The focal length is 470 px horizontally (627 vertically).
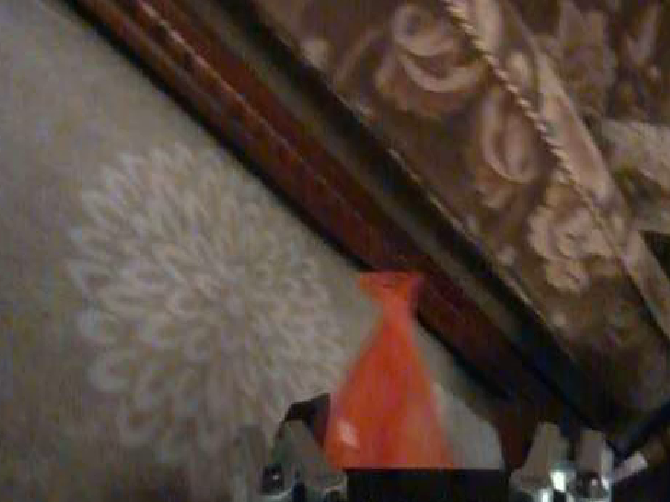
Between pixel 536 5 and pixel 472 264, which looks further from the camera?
pixel 536 5

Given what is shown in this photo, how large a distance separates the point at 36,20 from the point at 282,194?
0.414 m

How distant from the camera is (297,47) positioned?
59.8 centimetres

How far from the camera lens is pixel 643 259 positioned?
851 millimetres

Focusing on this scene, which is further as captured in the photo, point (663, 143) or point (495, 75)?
point (663, 143)

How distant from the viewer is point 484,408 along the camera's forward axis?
115.0cm

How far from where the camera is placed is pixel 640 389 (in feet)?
3.192

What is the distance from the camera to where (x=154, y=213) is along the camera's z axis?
27.37 inches

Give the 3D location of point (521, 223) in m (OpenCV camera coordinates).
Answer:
(0.302, -0.033, 0.729)

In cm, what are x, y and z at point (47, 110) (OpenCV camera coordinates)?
(-36.3, -13.4, 64.4)

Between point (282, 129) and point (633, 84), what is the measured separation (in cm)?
111.3

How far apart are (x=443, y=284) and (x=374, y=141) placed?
34.7 cm

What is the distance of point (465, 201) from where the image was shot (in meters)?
0.702

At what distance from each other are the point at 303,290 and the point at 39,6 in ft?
1.608

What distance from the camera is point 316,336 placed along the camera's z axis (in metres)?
0.833

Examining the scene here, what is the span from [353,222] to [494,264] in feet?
0.821

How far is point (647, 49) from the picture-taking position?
125.4cm

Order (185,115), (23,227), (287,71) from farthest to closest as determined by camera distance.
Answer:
1. (185,115)
2. (287,71)
3. (23,227)

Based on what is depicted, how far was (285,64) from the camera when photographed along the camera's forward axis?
70.3 cm

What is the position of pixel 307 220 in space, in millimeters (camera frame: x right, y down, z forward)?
(-51, -45, 951)

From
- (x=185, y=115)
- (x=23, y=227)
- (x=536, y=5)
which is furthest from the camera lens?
(x=536, y=5)

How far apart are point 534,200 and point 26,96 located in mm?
707

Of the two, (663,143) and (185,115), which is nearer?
(185,115)
